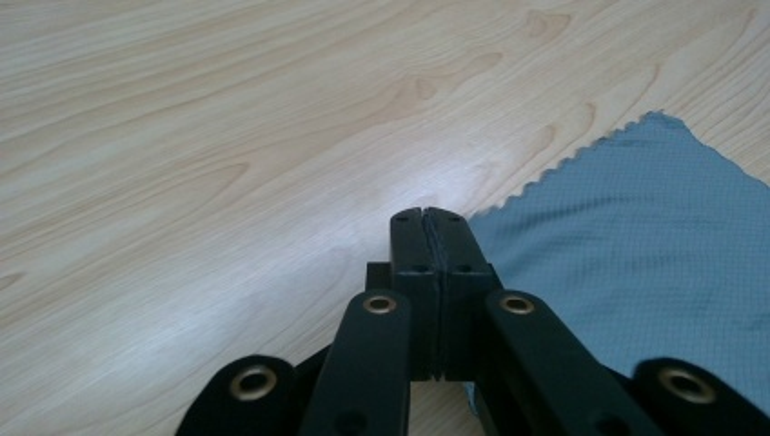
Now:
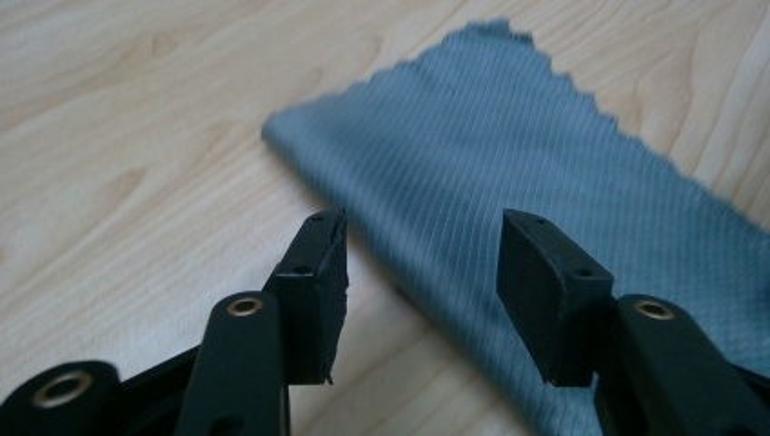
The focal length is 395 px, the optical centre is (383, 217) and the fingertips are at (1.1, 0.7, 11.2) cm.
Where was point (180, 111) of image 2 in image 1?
[453, 150]
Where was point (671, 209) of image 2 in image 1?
out of view
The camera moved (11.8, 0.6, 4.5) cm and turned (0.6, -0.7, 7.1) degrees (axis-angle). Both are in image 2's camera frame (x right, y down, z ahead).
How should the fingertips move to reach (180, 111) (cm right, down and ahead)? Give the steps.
Same point in image 1: (453, 150)
Lens distortion: small
With the camera's turn undone = (453, 150) rotated by (-0.6, 0.7, -7.1) degrees = (449, 146)
Parallax in x = 449 - 180 = 269 px
Pixels from centre = 449 - 383 = 66 px
Depth = (focal length * move right - pixels from centre * move ahead) / parallax = (395 * 11.8 - 66 * 4.5) / 269 = (4661 - 297) / 269 = 4364 / 269 = 16.2 cm
Right of the camera = (x - centre x) * depth / focal length = (180 - 383) * 16.2 / 395 = -8.3 cm
Down from the camera = (y - centre y) * depth / focal length = (111 - 217) * 16.2 / 395 = -4.3 cm
Offset = (right, down, depth) - fingertips = (-8.3, -4.3, 16.2) - (1.1, 0.7, 11.2) = (-9.4, -5.0, 5.0) cm
Between the fingers? no
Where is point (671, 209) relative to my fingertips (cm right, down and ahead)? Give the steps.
Same point in image 1: out of view, so can't triangulate
Depth by eye ~ 14.2 cm
Right of the camera = (x - centre x) * depth / focal length = (671 - 383) * 14.2 / 395 = 10.4 cm
Down from the camera = (y - centre y) * depth / focal length = (209 - 217) * 14.2 / 395 = -0.3 cm
Offset = (right, down, depth) - fingertips = (10.4, -0.3, 14.2) - (1.1, 0.7, 11.2) = (9.3, -1.0, 3.0) cm
Between the fingers? no
